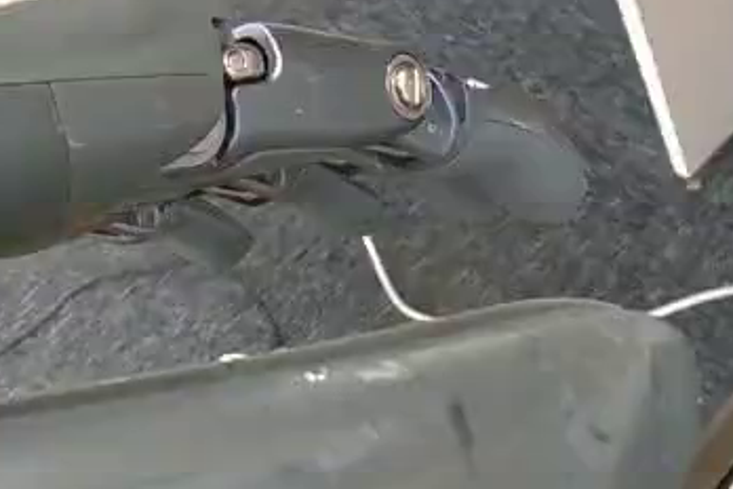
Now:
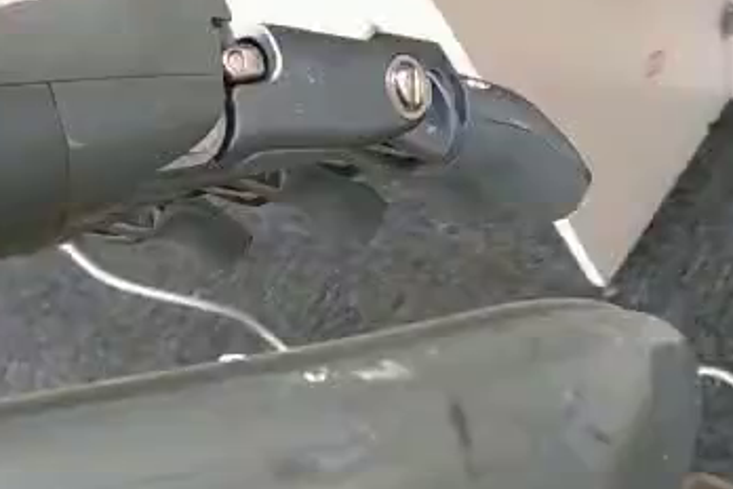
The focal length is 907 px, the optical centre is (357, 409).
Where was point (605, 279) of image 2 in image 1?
[690, 170]
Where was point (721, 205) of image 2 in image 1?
out of view
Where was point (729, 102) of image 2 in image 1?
out of view
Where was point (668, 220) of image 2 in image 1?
out of view
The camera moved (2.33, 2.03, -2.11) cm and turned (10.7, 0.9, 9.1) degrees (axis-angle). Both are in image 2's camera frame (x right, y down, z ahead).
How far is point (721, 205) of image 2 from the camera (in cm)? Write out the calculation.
Same point in image 1: out of view, so can't triangulate
Depth by eye ≈ 85.8 cm
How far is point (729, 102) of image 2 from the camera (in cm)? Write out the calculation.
Same point in image 1: out of view, so can't triangulate
Depth by eye ≈ 91.7 cm
